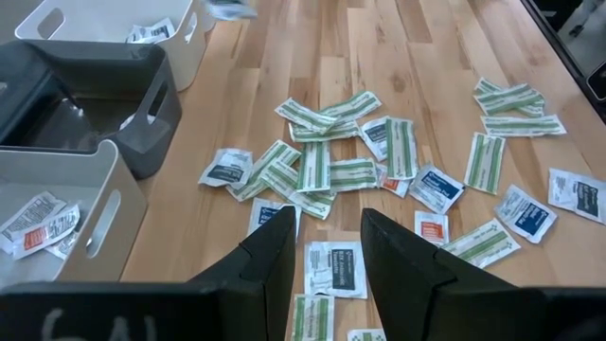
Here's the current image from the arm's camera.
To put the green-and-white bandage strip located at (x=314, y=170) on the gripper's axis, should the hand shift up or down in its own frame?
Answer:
Down
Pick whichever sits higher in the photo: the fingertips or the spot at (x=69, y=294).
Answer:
The fingertips
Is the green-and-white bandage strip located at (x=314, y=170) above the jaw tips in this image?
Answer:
Yes
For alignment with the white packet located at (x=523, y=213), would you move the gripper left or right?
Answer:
Right
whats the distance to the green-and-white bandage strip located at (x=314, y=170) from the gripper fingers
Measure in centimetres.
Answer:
~22.7 cm
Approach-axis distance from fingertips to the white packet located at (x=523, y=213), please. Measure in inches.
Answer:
~7.2 in
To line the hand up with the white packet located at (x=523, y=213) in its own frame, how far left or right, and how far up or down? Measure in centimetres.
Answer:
Right by 21.2 cm, down by 9.0 cm
